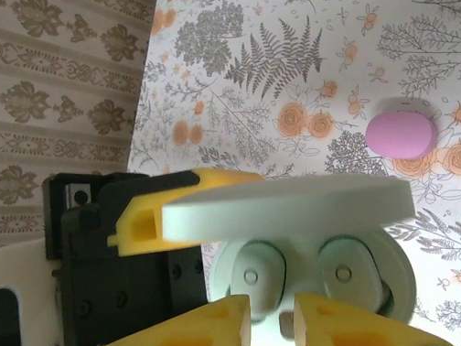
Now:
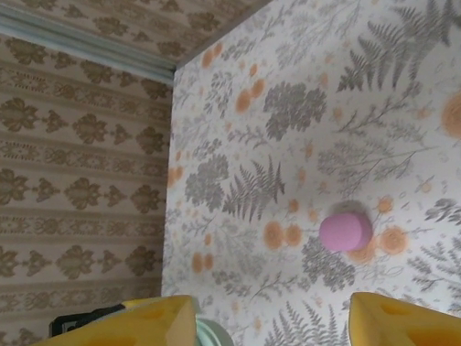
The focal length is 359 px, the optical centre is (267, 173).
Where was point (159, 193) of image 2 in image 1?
[137, 40]
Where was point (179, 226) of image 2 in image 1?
[162, 85]
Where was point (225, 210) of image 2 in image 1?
[229, 76]
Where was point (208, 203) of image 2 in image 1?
[206, 64]
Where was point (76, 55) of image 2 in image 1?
out of view
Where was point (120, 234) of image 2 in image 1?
[84, 80]
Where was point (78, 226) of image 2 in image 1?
[30, 58]
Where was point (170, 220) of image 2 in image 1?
[150, 75]
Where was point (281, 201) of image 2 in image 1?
[312, 80]
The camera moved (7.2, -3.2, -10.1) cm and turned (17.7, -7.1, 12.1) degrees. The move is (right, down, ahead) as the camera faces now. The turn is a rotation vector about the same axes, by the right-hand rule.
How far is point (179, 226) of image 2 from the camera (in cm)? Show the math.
Match in image 1: (162, 85)
Lens distortion: small
Corrected for the turn = (162, 85) rotated by (-17.7, 7.1, -12.1) degrees = (206, 216)
Disparity in x = 206 - 179 = 27 px
Pixels from centre = 206 - 267 = -61 px
Depth = (focal length × move right - pixels from centre × move ahead) / disparity = (359 × 7.2 - (-61) × (-10.1)) / 27 = (2584.8 - 616.1) / 27 = 1968.7 / 27 = 72.9 cm
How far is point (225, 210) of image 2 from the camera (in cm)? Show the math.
Match in image 1: (229, 76)
Lens distortion: small
Corrected for the turn = (229, 76) rotated by (-17.7, 7.1, -12.1) degrees = (267, 194)
Disparity in x = 267 - 225 = 42 px
Pixels from centre = 267 - 267 = 0 px
Depth = (focal length × move right - pixels from centre × move ahead) / disparity = (359 × 7.2 - 0 × (-10.1)) / 42 = (2584.8 - 0) / 42 = 2584.8 / 42 = 61.5 cm
